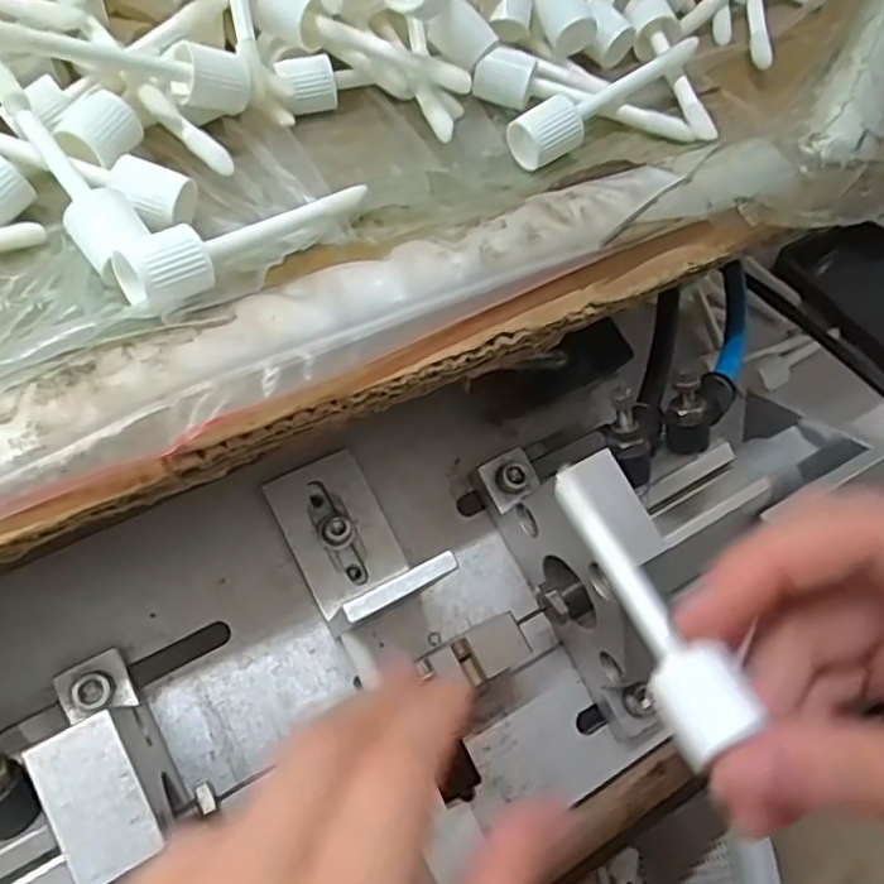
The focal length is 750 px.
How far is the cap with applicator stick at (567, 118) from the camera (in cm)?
27.1
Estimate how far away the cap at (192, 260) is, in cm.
21.8
